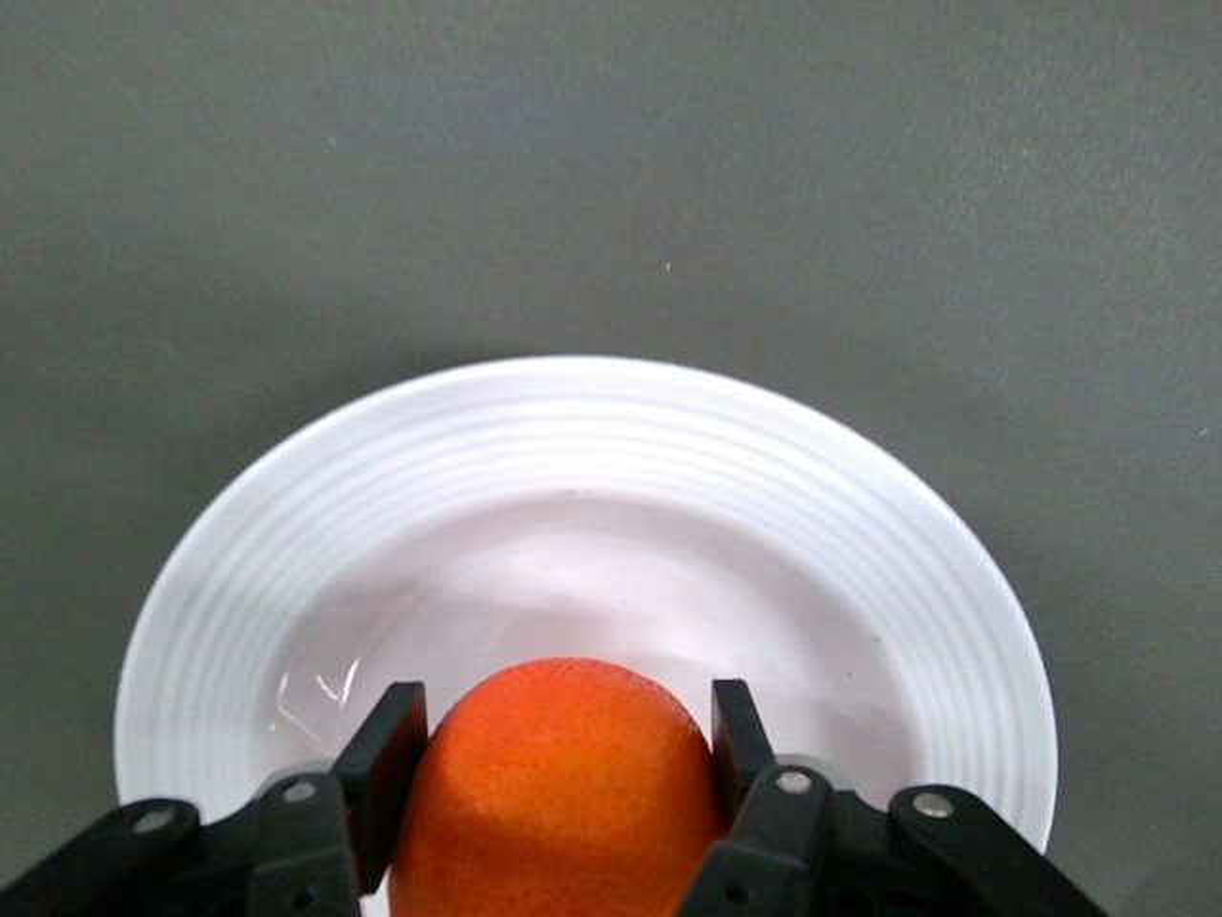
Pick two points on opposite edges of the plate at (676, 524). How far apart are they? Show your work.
Real span: about 19.3 cm
Edge pixels: (156, 580), (1021, 610)
Span in the image = sqrt((1021 - 156)^2 + (610 - 580)^2) = 866 px
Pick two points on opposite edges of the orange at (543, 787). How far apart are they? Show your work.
Real span: about 5.5 cm
Edge pixels: (413, 787), (713, 787)
Span in the image = 713 - 413 = 300 px
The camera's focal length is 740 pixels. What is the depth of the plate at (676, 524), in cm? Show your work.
Depth = focal length * real span / span in the image = 740 * 19.3 / 866 = 16.5 cm
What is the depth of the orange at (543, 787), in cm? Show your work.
Depth = focal length * real span / span in the image = 740 * 5.5 / 300 = 13.6 cm
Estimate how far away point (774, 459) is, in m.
0.16
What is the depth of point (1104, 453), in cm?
18.0
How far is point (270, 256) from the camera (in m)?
0.17
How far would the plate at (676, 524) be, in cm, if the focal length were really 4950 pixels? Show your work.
Depth = focal length * real span / span in the image = 4950 * 19.3 / 866 = 110.3 cm
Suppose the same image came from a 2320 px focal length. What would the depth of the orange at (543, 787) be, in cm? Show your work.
Depth = focal length * real span / span in the image = 2320 * 5.5 / 300 = 42.5 cm
